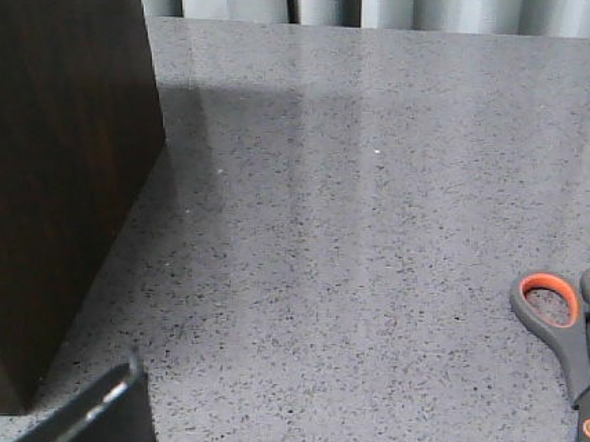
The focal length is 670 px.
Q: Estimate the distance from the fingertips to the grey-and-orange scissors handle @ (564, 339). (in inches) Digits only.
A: 10.4
